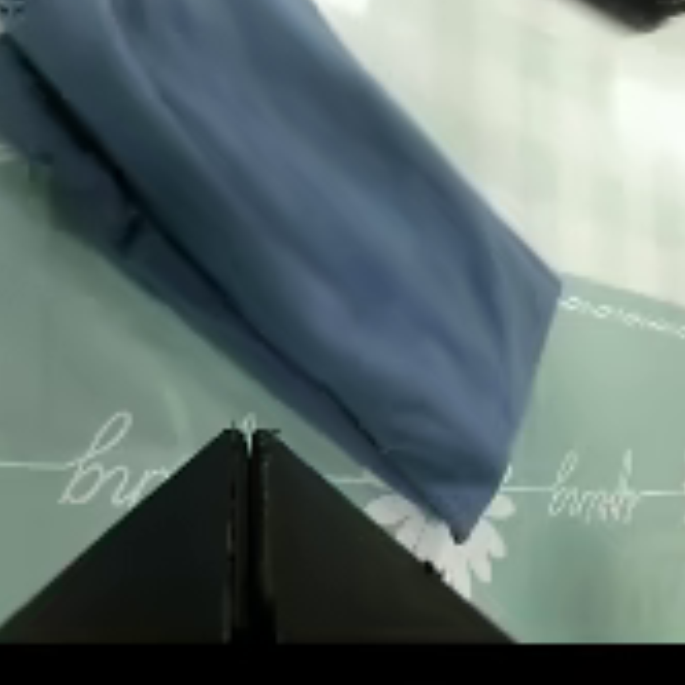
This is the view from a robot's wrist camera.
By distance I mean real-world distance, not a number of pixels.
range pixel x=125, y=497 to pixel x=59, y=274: 9 cm
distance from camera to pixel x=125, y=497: 39 cm
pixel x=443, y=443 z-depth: 49 cm
